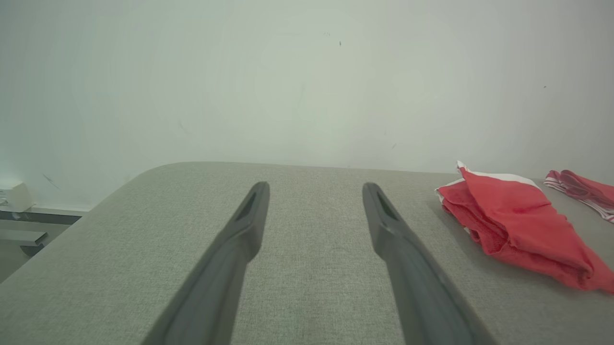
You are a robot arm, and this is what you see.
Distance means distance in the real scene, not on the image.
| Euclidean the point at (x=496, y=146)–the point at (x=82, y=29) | 113.8 cm |
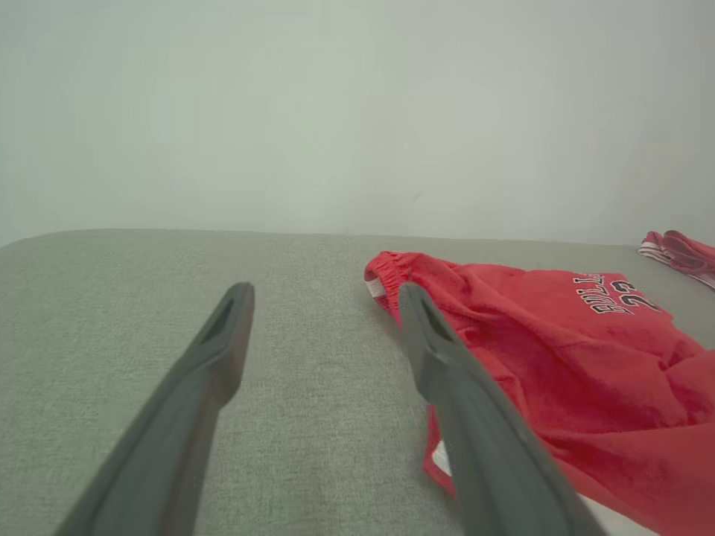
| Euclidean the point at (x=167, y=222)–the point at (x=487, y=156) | 57.2 cm |
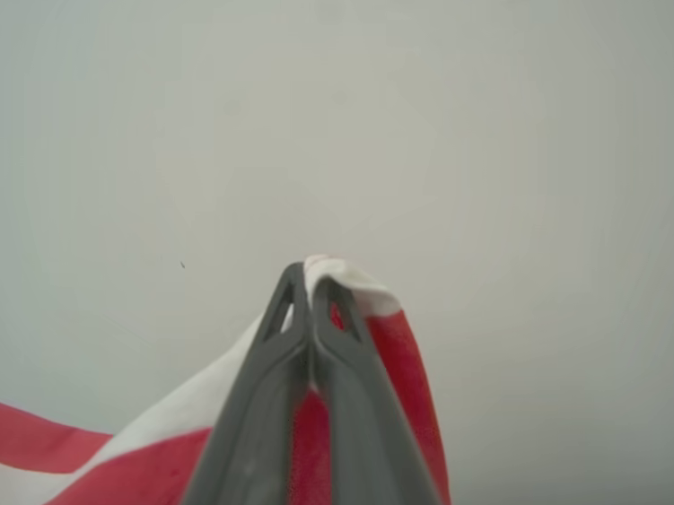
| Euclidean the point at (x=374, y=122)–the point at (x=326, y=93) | 5.6 cm |
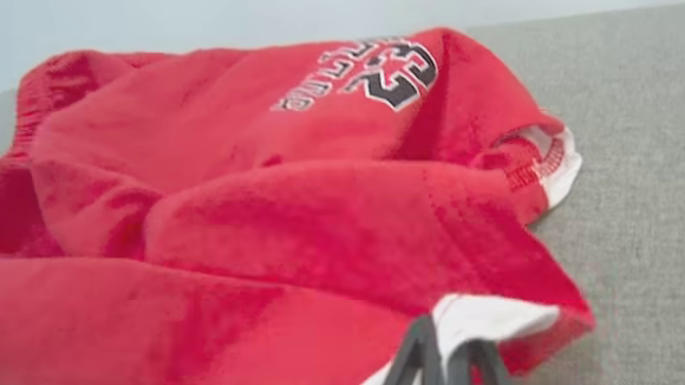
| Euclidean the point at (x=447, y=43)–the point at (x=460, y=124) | 3.5 cm |
